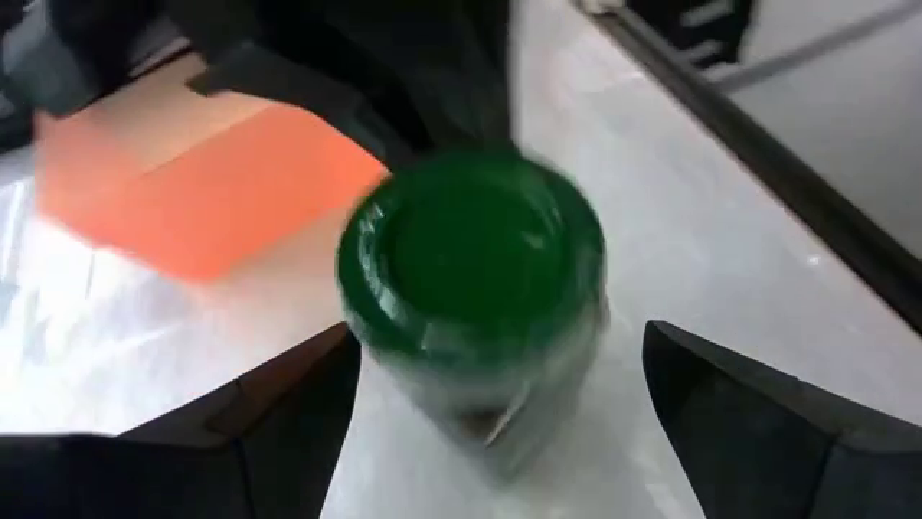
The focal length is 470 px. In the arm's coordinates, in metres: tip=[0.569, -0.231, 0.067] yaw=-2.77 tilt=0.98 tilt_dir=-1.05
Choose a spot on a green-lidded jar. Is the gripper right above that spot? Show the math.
Green-lidded jar: at (471, 254)
Going straight down, the gripper lands at: (507, 344)
Gap right in the image ≈ 0.001 m
Gap up in the image ≈ -0.001 m
Image right, in the arm's axes = (cos(yaw), sin(yaw)) = (cos(-2.77), sin(-2.77)) = (-0.932, -0.363)
Image up, in the arm's axes = (-sin(yaw), cos(yaw)) = (0.363, -0.932)
Move = gap right × image right + gap up × image up = 0.001 × (-0.932, -0.363) + (-0.001) × (0.363, -0.932) = (-0.001, 0.001) m
Target = tip + move = (0.569, -0.231) + (-0.001, 0.001) = (0.568, -0.230) m
Distance to move = √((-0.001)² + 0.001²) = 0.001 m
Lined up (within 0.02 m)? 0.001 < 0.02, so yes
